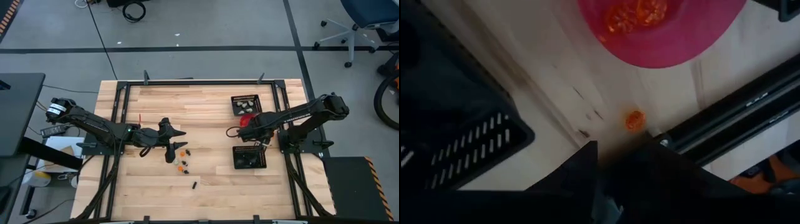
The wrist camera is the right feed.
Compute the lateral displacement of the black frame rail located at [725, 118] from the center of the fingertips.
Right: 130 mm.
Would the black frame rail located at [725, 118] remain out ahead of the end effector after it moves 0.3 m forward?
No.
